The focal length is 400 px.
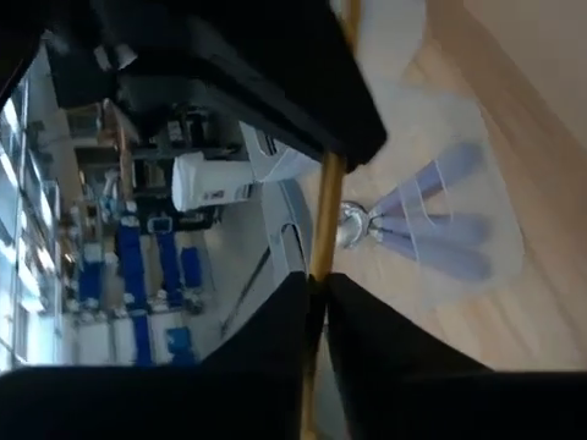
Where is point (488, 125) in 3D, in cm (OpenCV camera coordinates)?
(11.9, -5.8, 24.3)

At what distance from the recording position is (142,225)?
154.56 inches

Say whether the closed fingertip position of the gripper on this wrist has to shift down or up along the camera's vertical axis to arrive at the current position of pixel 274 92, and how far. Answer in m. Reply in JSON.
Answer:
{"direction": "up", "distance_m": 0.054}

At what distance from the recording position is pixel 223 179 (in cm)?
317.9

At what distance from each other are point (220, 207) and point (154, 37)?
4.169 m

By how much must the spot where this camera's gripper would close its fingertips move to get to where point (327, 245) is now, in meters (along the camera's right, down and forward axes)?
(0.001, -0.013, 0.005)

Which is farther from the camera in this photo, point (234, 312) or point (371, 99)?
point (234, 312)

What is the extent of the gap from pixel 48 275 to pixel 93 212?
0.845 m

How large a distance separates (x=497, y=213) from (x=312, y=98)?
0.181 metres

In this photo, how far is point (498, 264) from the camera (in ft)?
0.792

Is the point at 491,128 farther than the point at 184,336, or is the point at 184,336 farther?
the point at 184,336

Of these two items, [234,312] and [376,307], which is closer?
[376,307]

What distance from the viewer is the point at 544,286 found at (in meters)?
0.216

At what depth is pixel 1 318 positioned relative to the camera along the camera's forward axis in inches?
147.01

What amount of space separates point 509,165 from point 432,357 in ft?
0.677

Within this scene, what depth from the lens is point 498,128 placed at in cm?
23.7

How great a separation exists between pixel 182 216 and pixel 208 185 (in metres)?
1.060

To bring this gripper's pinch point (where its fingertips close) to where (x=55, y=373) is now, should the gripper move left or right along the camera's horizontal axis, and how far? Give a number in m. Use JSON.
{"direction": "left", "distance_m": 0.030}

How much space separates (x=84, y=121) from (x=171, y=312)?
94.05 inches

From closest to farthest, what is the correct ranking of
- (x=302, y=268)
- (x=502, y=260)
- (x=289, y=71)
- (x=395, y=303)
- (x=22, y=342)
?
(x=289, y=71) → (x=502, y=260) → (x=395, y=303) → (x=302, y=268) → (x=22, y=342)

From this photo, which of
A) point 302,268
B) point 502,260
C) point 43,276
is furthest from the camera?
point 43,276

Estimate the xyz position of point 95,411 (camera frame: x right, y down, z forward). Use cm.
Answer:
(-1.8, 1.7, 3.4)

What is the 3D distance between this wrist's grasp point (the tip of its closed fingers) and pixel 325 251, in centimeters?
1.2

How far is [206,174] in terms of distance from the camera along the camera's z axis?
3.108 metres

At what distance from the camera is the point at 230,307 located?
4.174 meters

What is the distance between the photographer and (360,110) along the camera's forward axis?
4.47 inches

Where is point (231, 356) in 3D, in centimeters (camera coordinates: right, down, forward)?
(-1.0, 2.1, 6.0)
